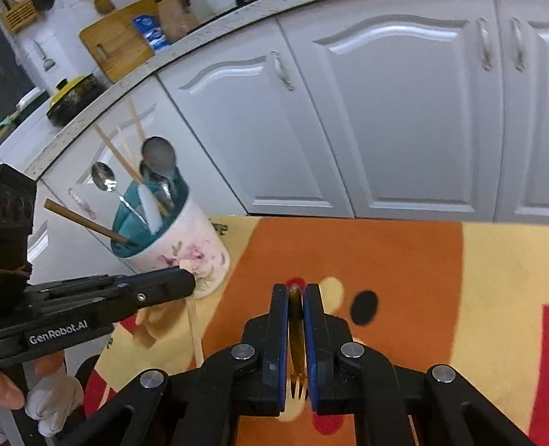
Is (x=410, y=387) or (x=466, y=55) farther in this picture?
(x=466, y=55)

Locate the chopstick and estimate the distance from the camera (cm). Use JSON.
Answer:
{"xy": [195, 333], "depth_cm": 32.2}

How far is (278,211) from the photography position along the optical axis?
1.09 metres

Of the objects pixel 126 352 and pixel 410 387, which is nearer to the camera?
pixel 410 387

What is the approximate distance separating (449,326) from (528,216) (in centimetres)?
68.5

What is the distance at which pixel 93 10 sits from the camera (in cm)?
75.7

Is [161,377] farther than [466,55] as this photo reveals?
No

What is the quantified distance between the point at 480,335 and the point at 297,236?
0.23 meters

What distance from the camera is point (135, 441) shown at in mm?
44

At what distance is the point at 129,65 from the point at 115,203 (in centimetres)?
60.5

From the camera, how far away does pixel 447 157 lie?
1.975 feet

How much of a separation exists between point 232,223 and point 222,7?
114.8 cm

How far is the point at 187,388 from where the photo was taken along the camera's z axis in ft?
0.22

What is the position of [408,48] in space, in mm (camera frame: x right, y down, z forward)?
(254, -338, 449)

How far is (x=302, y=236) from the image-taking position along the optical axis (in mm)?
352

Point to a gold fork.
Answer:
[297,381]

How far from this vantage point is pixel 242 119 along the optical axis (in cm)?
79.8

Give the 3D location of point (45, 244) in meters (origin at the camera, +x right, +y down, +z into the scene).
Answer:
(-0.562, 0.054, 0.557)

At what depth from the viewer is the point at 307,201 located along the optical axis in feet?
3.23
